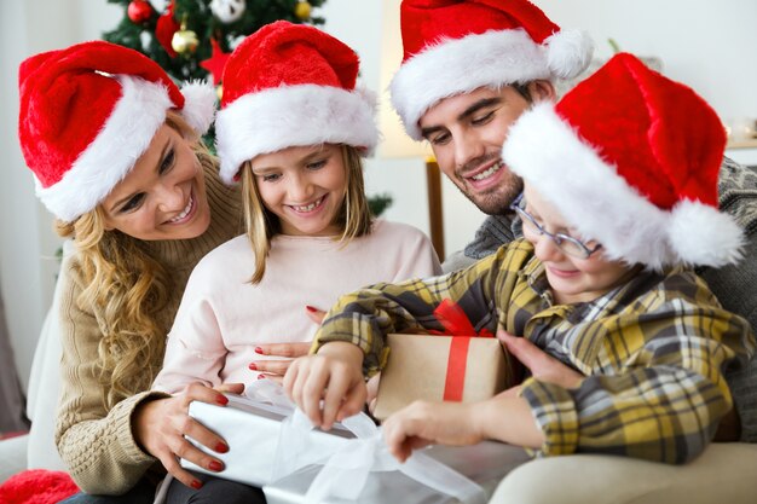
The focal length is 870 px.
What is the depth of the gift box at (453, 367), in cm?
120.5
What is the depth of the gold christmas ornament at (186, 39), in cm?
281.2
